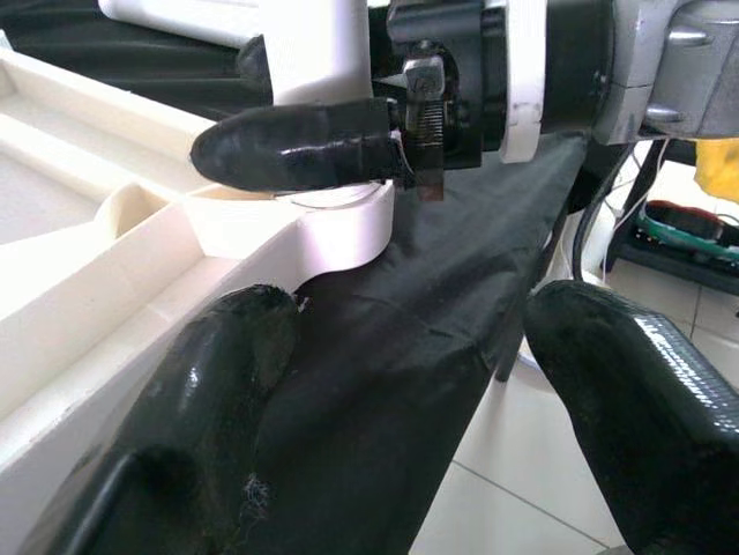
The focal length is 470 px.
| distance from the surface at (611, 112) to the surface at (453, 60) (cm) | 5.9 |
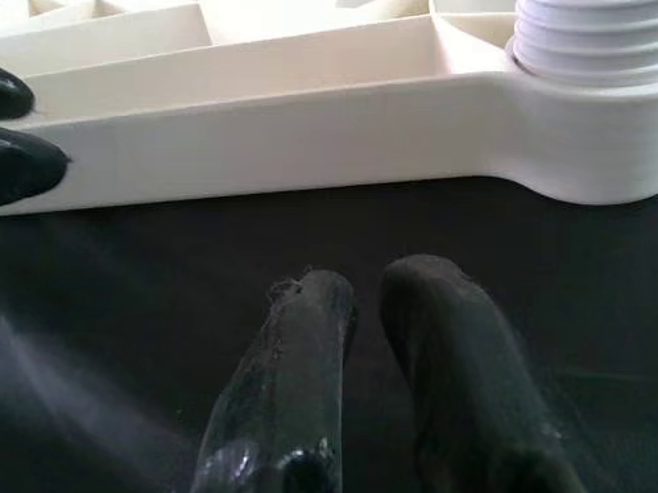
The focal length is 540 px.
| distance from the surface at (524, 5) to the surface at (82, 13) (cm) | 17.9 |
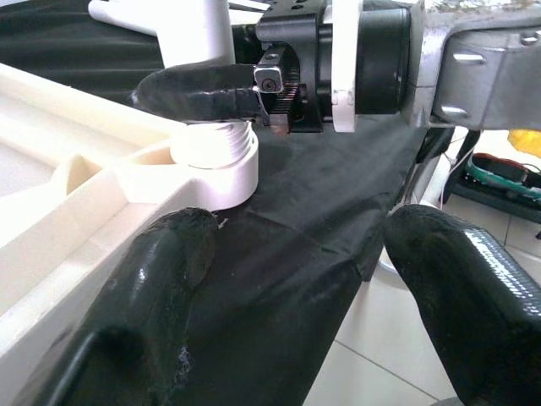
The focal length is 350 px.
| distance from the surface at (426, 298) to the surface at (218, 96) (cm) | 11.5 |
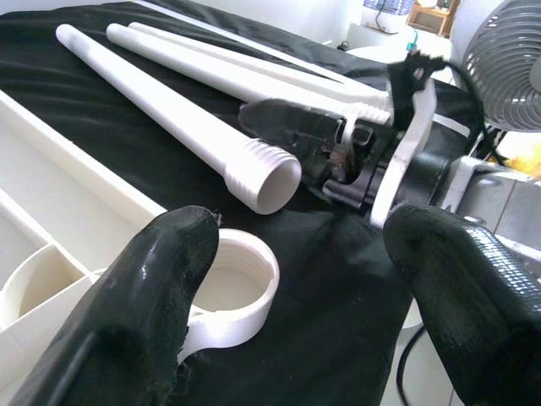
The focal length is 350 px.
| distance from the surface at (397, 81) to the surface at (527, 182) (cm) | 7.8 |
